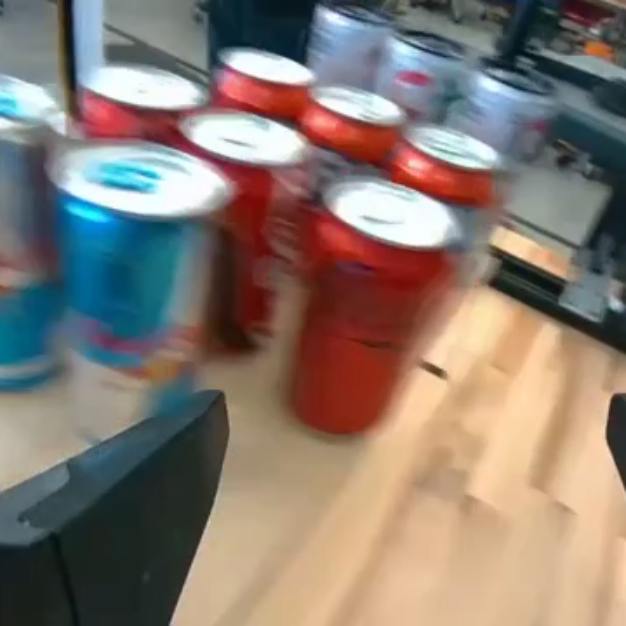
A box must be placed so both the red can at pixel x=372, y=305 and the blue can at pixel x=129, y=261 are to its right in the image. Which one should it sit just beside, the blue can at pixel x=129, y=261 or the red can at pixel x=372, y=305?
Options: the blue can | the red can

the blue can

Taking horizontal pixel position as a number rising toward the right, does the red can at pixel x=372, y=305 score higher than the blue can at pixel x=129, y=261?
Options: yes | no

yes

